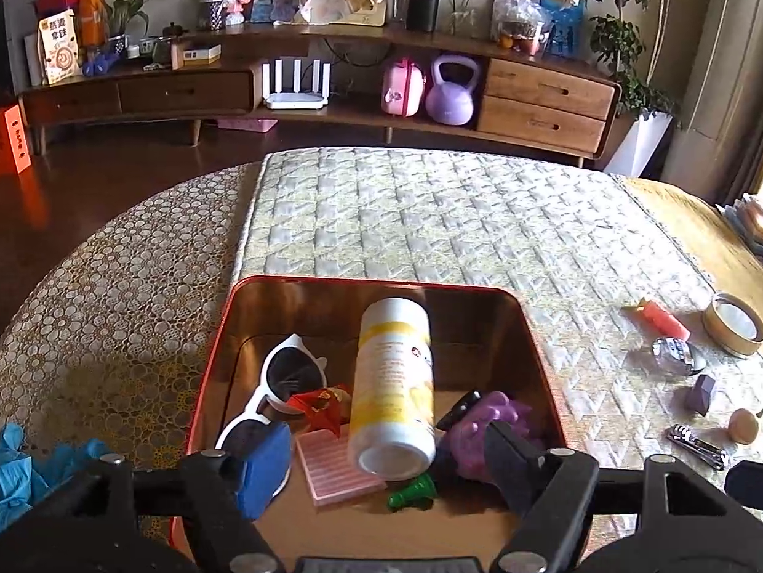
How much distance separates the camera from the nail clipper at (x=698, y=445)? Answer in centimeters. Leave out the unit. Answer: 27.8
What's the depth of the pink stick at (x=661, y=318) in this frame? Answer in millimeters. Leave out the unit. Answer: 370
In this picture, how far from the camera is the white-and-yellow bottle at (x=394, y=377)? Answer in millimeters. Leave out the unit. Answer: 241
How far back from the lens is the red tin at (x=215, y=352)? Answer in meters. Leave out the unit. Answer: 0.231
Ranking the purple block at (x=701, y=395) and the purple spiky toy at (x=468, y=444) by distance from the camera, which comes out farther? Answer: purple block
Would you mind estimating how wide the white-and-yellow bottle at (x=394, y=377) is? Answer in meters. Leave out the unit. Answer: 0.043
